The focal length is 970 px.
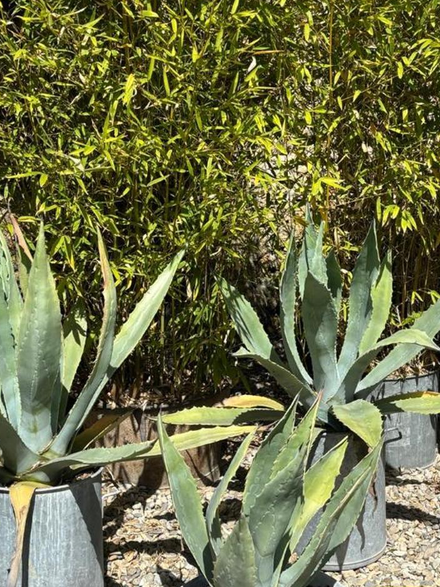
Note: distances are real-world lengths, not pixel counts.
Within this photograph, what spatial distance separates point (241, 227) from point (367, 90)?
0.56 metres

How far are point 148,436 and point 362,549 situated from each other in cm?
82

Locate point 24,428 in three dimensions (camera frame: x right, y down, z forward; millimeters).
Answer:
(-463, 317, 2378)

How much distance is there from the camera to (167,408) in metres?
3.19

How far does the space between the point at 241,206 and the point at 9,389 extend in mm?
886

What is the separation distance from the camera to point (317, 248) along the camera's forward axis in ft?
8.95

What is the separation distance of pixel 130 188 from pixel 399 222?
32.8 inches

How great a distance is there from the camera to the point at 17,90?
9.34 feet

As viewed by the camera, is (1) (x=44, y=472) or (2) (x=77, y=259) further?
(2) (x=77, y=259)

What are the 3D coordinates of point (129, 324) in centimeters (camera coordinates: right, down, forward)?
(-24, 8, 258)

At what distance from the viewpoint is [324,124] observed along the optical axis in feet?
9.33

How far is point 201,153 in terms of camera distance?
2.74 metres

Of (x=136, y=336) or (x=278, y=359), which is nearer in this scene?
(x=136, y=336)

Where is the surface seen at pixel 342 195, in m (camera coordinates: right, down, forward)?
(0.39, -0.31, 3.04)

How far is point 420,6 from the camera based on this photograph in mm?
2842

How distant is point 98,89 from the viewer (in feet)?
8.96

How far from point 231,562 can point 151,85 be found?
141 centimetres

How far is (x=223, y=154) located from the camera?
9.10 ft

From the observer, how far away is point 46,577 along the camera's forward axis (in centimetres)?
237

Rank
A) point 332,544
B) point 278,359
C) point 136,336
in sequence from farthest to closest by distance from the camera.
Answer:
point 278,359, point 136,336, point 332,544

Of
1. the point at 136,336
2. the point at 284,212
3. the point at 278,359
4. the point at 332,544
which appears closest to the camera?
the point at 332,544

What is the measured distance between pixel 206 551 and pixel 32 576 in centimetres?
47

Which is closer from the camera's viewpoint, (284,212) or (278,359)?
(284,212)
